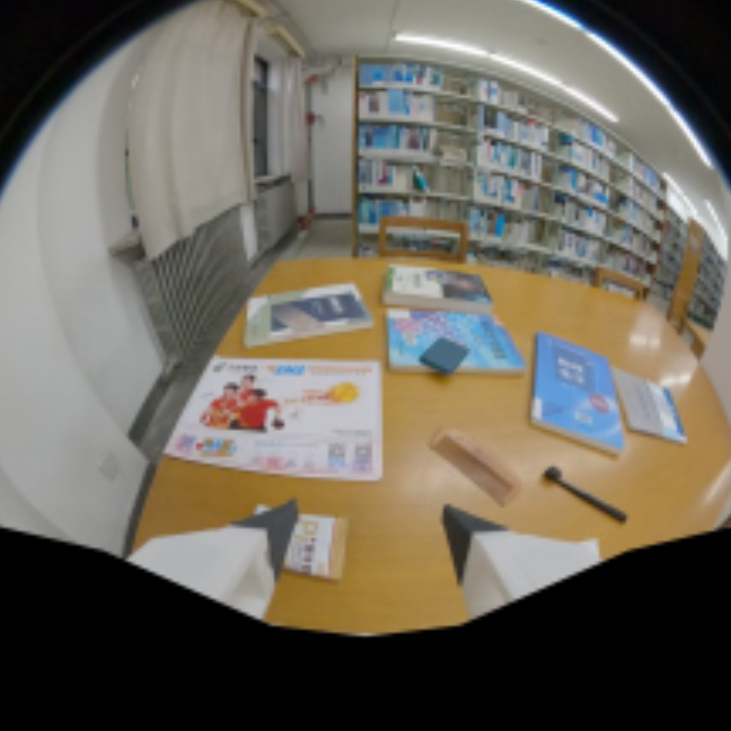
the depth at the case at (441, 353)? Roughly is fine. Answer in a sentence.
The depth at the case at (441, 353) is 51 cm.
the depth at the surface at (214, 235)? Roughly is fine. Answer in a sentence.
The depth at the surface at (214, 235) is 169 cm.
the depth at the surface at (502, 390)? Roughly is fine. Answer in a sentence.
The depth at the surface at (502, 390) is 47 cm.
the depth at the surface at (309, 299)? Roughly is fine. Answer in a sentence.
The depth at the surface at (309, 299) is 66 cm.
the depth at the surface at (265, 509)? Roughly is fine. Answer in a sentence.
The depth at the surface at (265, 509) is 31 cm.
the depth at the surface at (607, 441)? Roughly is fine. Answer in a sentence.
The depth at the surface at (607, 441) is 36 cm.
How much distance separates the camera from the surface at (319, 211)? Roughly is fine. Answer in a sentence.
Seen from the camera, the surface at (319, 211) lies at a depth of 419 cm.
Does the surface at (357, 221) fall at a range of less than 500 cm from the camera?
yes
